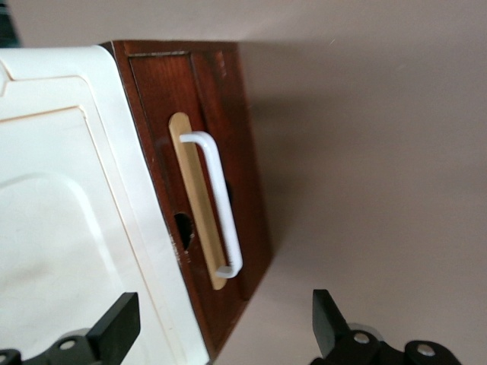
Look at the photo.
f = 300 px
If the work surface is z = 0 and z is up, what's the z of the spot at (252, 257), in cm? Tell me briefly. Relative to the work surface, the height of the spot at (252, 257) is 7.8 cm.
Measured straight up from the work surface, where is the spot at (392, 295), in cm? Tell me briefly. The spot at (392, 295) is 0.0 cm above the work surface.
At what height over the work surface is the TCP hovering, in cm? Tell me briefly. The tool tip's height over the work surface is 28.3 cm.
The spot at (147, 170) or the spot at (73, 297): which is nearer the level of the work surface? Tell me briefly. The one that's lower is the spot at (147, 170).
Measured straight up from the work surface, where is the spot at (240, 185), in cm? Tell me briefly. Relative to the work surface, the height of the spot at (240, 185) is 7.0 cm.
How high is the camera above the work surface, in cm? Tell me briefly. The lens's height over the work surface is 38.8 cm.
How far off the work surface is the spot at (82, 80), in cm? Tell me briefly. Measured up from the work surface, the spot at (82, 80) is at 24.4 cm.
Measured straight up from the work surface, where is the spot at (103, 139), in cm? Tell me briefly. Relative to the work surface, the height of the spot at (103, 139) is 24.3 cm.
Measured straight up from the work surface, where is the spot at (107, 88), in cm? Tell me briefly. Relative to the work surface, the height of the spot at (107, 88) is 22.6 cm.
